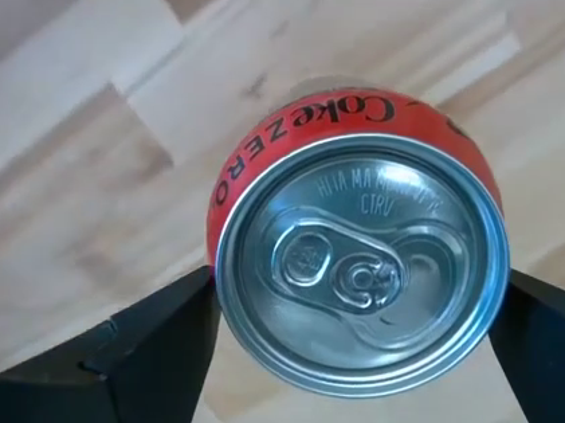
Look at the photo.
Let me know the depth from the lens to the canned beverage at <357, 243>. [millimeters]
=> 83 millimeters.
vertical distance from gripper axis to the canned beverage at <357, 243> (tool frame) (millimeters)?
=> 21 millimeters up.
